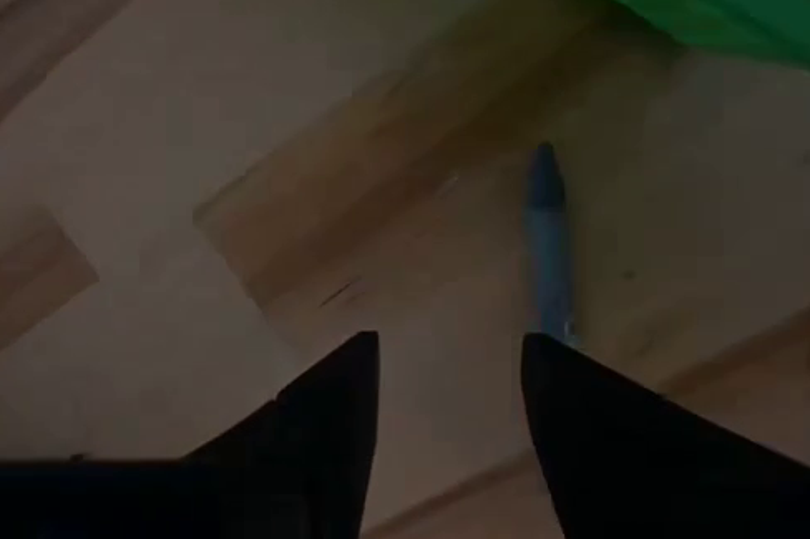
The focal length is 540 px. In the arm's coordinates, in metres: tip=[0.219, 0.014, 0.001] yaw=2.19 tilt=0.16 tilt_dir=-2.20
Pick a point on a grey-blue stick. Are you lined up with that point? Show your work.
Grey-blue stick: pixel (548, 247)
Spot straight below the gripper: (455, 332)
Offset right in the image ≈ 0.020 m
Offset up in the image ≈ 0.020 m
Image right, in the arm's axes = (cos(yaw), sin(yaw)) = (cos(2.19), sin(2.19)) = (-0.580, 0.814)
Image up, in the arm's axes = (-sin(yaw), cos(yaw)) = (-0.814, -0.580)
Move = offset right × image right + offset up × image up = 0.020 × (-0.580, 0.814) + 0.020 × (-0.814, -0.580) = (-0.028, 0.005) m
New position = tip + move = (0.219, 0.014) + (-0.028, 0.005) = (0.191, 0.019) m
Length of the move = √((-0.028)² + 0.005²) = 0.028 m
Lined up (within 0.02 m)? 0.028 ≥ 0.02, so no
